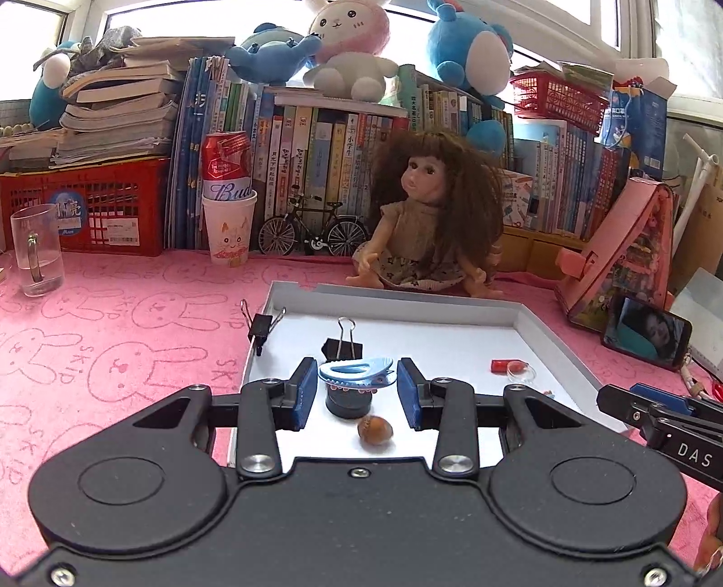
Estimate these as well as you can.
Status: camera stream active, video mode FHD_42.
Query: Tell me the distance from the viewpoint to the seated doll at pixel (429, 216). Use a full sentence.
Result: The estimated depth of the seated doll at pixel (429, 216) from the camera is 0.442 m.
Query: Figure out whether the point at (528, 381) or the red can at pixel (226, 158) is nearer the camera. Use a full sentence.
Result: Measured from the camera, the closer of the red can at pixel (226, 158) and the point at (528, 381) is the point at (528, 381).
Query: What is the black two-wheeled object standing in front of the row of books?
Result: A model bicycle
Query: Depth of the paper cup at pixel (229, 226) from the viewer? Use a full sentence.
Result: The image puts the paper cup at pixel (229, 226) at a depth of 0.415 m.
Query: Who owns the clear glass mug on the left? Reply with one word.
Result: Unknown
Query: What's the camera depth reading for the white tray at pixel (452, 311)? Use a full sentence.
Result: The white tray at pixel (452, 311) sits 0.379 m from the camera.
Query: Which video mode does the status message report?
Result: The reported video mode is FHD_42.
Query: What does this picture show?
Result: A black robotic gripper holds a light blue object over a white tray on a pink-covered table, with books, plush toys and a long-haired doll behind it.
